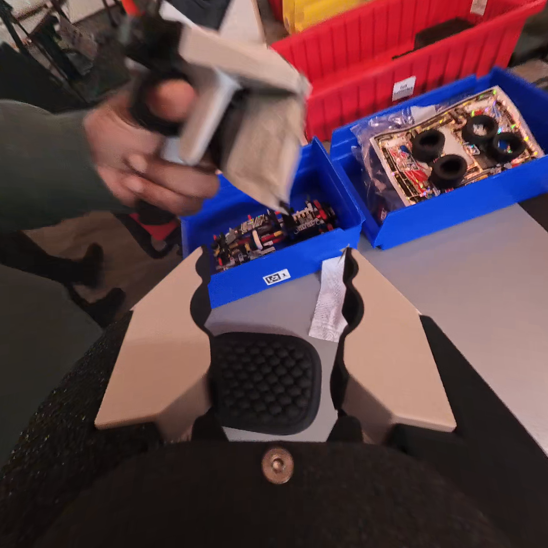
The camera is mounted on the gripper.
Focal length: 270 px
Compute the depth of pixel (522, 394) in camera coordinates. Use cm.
30.2

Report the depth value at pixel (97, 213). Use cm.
207.7

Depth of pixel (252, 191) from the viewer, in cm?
13.1

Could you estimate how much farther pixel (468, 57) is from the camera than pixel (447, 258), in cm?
6.6

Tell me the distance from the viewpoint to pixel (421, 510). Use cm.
4.4

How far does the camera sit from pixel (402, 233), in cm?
40.1

